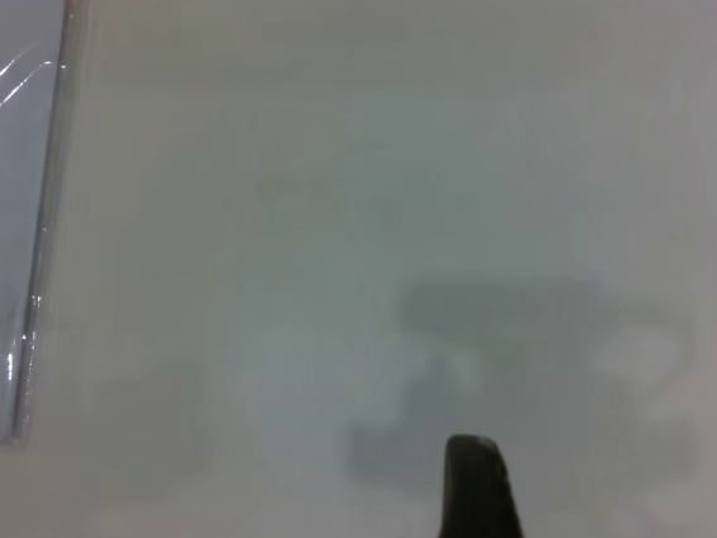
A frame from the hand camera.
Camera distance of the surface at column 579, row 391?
approximately 0.365 m
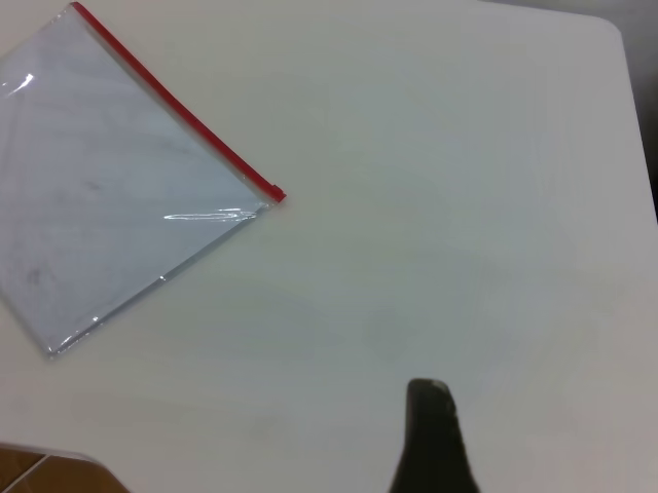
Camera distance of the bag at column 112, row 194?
approximately 0.555 m
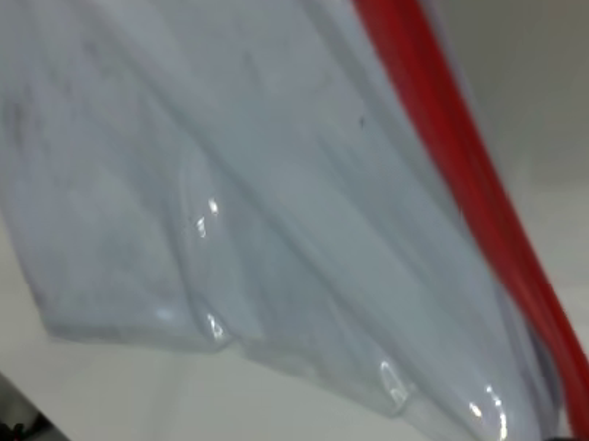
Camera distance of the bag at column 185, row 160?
approximately 0.245 m
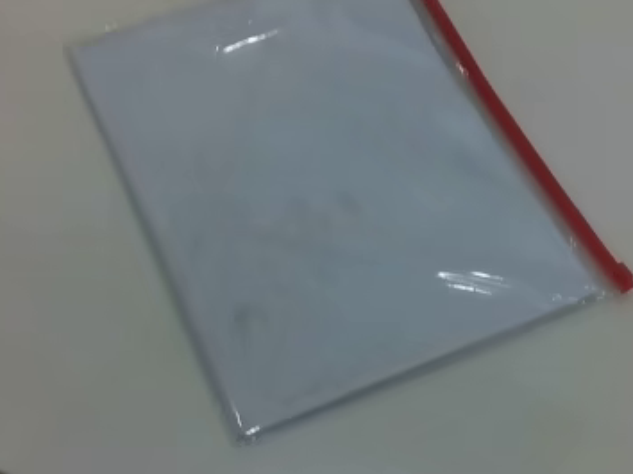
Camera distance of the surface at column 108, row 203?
approximately 0.637 m
